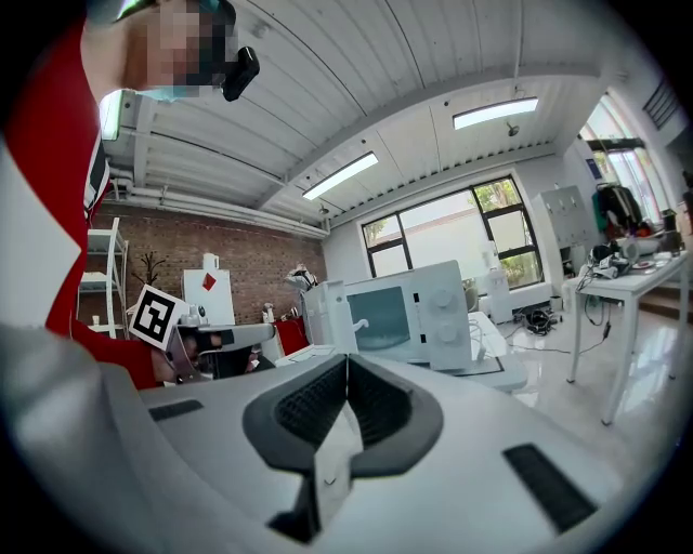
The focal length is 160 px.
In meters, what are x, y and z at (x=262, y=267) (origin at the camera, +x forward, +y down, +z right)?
(2.699, -0.104, -1.499)

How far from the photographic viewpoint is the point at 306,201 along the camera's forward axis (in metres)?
2.946

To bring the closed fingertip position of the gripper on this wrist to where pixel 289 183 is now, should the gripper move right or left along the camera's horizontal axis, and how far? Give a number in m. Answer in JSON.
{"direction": "left", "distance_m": 0.816}

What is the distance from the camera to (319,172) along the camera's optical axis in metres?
2.252

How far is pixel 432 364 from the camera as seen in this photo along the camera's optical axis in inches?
12.46

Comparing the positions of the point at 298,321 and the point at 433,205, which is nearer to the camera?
the point at 298,321

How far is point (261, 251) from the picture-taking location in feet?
9.002

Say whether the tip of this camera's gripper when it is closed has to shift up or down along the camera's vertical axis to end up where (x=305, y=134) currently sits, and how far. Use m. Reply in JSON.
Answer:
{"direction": "up", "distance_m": 1.682}

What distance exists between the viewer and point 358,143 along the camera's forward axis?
1827 millimetres

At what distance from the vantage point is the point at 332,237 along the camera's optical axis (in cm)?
403.3

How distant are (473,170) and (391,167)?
160.5 centimetres

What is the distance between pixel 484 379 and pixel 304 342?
2.476m

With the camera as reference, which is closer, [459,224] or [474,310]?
[474,310]

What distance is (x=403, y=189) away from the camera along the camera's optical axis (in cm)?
300.3

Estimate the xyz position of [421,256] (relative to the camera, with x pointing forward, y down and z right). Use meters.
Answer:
(3.176, -0.342, 1.520)

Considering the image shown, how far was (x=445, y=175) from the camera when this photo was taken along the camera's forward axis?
256.1cm

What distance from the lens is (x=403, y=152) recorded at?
6.791ft

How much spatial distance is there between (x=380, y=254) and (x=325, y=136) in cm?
256.1

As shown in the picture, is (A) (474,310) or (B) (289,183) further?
(B) (289,183)

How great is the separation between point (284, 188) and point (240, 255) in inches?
50.37

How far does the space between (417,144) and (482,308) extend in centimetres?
285.4

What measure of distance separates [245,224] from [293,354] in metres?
2.744

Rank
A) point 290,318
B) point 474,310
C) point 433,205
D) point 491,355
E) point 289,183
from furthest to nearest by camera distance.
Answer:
point 433,205
point 290,318
point 289,183
point 474,310
point 491,355

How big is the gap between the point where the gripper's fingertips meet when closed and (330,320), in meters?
0.112

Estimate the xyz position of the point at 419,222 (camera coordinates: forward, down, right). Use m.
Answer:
(3.192, -1.079, 1.511)

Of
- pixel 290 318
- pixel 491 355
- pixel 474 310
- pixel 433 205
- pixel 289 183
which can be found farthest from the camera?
pixel 433 205

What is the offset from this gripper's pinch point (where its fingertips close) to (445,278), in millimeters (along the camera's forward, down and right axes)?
(199, -43, 207)
